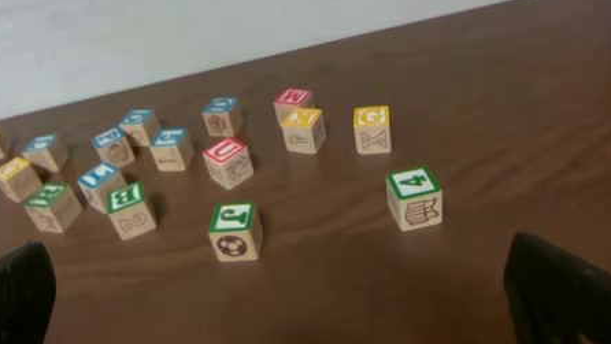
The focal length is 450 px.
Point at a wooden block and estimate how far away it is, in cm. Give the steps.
Position in the image: (228, 156)
Edge pixels: (219, 142), (239, 182)
Span in the image = √((239 - 219)² + (182 - 142)²) = 45 px
Physical span ≈ 4.0 cm
Depth = focal length · physical span / span in the image = 450 · 4.0 / 45 = 40.0 cm
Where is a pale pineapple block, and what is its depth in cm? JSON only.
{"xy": [15, 176], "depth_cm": 43.2}
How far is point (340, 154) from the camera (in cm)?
40.5
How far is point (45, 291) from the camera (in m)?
0.088
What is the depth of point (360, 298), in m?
0.277
